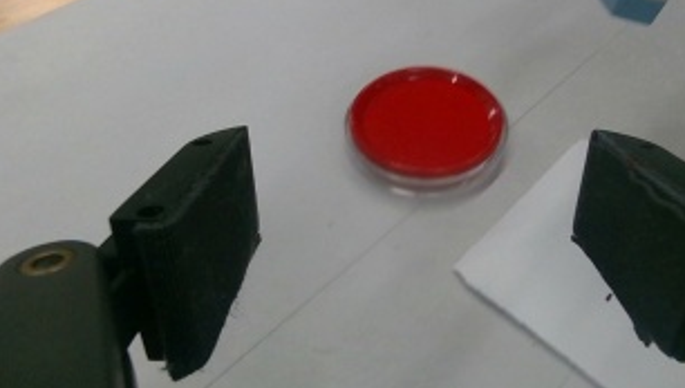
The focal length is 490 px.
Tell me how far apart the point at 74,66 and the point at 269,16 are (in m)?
0.123

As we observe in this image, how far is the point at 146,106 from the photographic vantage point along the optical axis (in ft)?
0.932

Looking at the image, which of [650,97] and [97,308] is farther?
[650,97]

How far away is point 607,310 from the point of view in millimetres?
181

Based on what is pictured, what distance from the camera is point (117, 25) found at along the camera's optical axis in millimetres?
337

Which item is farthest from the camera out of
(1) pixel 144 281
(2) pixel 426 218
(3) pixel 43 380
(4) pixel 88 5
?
(4) pixel 88 5

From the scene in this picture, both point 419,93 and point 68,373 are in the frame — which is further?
point 419,93

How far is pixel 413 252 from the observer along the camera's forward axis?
0.209 metres

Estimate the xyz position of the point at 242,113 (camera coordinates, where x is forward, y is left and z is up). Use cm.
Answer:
(27.3, 5.4, 4.4)

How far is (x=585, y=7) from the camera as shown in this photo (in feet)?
1.015

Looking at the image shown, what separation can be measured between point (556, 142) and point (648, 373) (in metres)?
0.118

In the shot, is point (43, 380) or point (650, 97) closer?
point (43, 380)

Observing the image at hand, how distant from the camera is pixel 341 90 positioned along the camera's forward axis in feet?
0.910

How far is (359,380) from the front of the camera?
6.99 inches

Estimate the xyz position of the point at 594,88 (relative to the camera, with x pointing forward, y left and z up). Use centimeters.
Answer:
(26.2, -14.1, 5.9)

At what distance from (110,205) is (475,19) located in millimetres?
240

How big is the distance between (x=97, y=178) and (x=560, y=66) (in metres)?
0.259

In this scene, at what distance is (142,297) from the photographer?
78 millimetres

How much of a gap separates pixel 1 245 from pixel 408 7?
263mm

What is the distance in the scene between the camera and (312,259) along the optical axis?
0.694 feet

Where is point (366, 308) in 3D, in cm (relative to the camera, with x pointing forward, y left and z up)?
(19.5, -1.0, -4.6)

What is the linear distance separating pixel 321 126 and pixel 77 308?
0.204 m

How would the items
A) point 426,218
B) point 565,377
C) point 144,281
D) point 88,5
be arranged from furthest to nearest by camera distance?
point 88,5 > point 426,218 > point 565,377 > point 144,281
